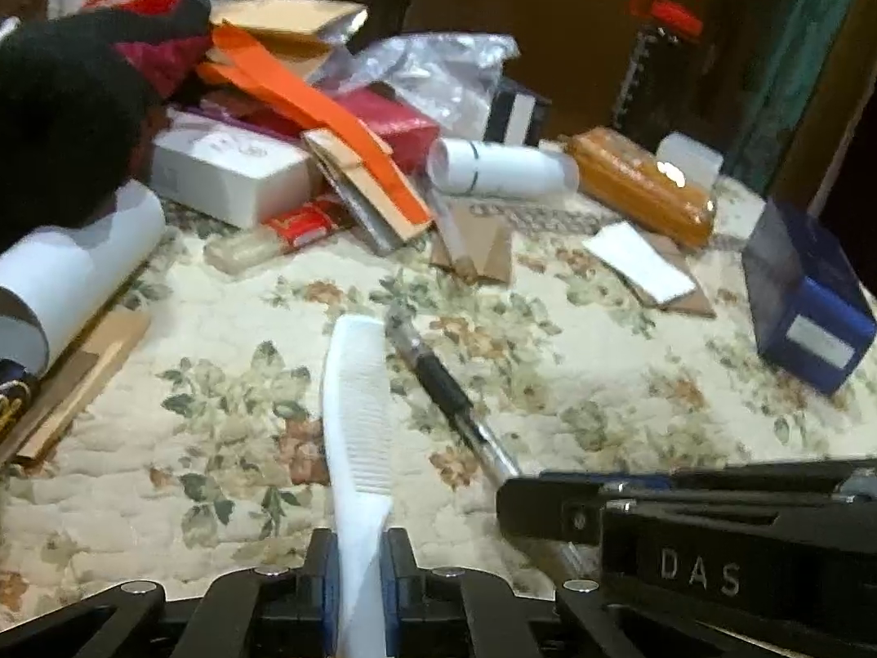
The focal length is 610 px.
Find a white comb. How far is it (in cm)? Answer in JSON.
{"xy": [356, 408], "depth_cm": 21.0}
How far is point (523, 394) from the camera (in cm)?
24.5
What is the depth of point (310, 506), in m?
0.19
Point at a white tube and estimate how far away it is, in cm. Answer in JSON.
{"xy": [502, 168], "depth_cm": 35.7}
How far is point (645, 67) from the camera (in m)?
0.50
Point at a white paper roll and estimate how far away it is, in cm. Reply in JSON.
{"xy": [60, 277], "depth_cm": 18.8}
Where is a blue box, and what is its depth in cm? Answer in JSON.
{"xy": [807, 302], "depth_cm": 27.2}
